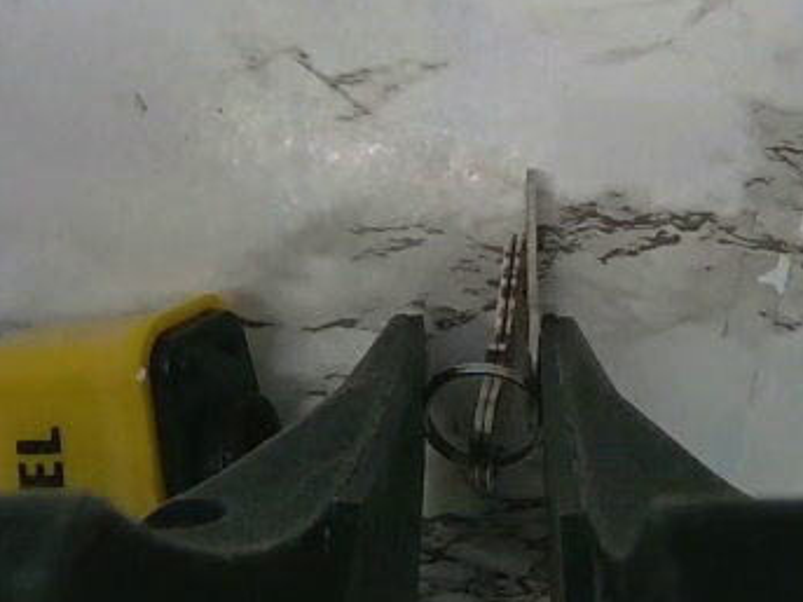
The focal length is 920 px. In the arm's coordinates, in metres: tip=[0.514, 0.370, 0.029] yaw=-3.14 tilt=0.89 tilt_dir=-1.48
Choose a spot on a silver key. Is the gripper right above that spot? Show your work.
Silver key: pixel (518, 268)
Spot straight below the gripper: (494, 339)
Offset right in the image ≈ 0.004 m
Offset up in the image ≈ 0.011 m
Image right, in the arm's axes = (cos(yaw), sin(yaw)) = (cos(-3.14), sin(-3.14)) = (-1.000, -0.002)
Image up, in the arm's axes = (-sin(yaw), cos(yaw)) = (0.002, -1.000)
Move = offset right × image right + offset up × image up = 0.004 × (-1.000, -0.002) + 0.011 × (0.002, -1.000) = (-0.004, -0.011) m
Target = tip + move = (0.514, 0.370) + (-0.004, -0.011) = (0.510, 0.359) m
Distance to move = √((-0.004)² + (-0.011)²) = 0.012 m
Lined up (within 0.02 m)? 0.012 < 0.02, so yes
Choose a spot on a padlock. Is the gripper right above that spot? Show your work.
Padlock: pixel (66, 415)
Spot straight below the gripper: (494, 339)
Offset right in the image ≈ -0.056 m
Offset up in the image ≈ -0.008 m
Image right, in the arm's axes = (cos(yaw), sin(yaw)) = (cos(-3.14), sin(-3.14)) = (-1.000, -0.002)
Image up, in the arm's axes = (-sin(yaw), cos(yaw)) = (0.002, -1.000)
Move = offset right × image right + offset up × image up = -0.056 × (-1.000, -0.002) + (-0.008) × (0.002, -1.000) = (0.056, 0.008) m
Target = tip + move = (0.514, 0.370) + (0.056, 0.008) = (0.570, 0.378) m
Distance to move = √(0.056² + 0.008²) = 0.057 m
Lined up (within 0.02 m)? 0.057 ≥ 0.02, so no
